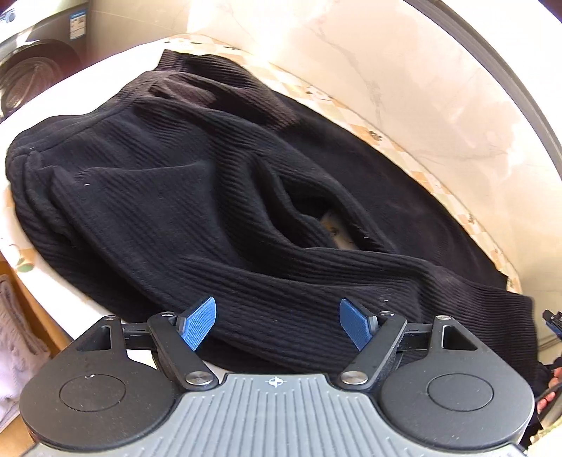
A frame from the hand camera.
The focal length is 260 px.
Report the depth value at pixel x=70, y=150.
20.8 centimetres
Pixel x=236, y=345 or pixel x=320, y=267, farther from camera?
Pixel x=320, y=267
So how far is pixel x=320, y=267 from pixel x=482, y=267?
47.0 centimetres
Which lies at the greater depth: pixel x=318, y=34 or pixel x=217, y=151?
Pixel x=318, y=34
Which one is closer to the lens, pixel x=482, y=267 or pixel x=402, y=32, in this image?
Pixel x=402, y=32
